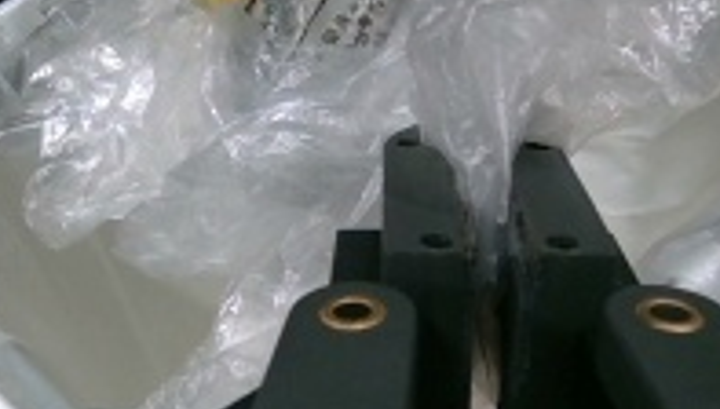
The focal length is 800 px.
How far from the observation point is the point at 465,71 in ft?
0.34

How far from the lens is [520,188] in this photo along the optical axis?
0.09 meters

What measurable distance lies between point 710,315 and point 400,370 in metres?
0.03

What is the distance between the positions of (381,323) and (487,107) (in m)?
0.04

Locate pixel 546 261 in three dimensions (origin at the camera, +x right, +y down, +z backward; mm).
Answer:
(18, 5, -77)

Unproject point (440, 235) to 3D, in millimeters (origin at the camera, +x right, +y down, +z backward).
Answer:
(8, 3, -83)

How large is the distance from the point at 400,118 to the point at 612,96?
0.101ft

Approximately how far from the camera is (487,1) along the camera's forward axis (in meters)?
0.11

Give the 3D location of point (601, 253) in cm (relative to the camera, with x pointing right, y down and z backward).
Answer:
(2.4, 0.5, -7.8)

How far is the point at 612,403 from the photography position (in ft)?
0.24

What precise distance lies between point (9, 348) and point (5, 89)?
4.07 inches

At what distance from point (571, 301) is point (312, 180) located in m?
0.05

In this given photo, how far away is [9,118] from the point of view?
0.681 ft

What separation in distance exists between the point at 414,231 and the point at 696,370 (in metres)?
0.03

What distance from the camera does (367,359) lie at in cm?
6.6

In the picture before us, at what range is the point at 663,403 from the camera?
0.06 meters

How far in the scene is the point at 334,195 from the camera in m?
0.12

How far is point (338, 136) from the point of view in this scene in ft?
0.40
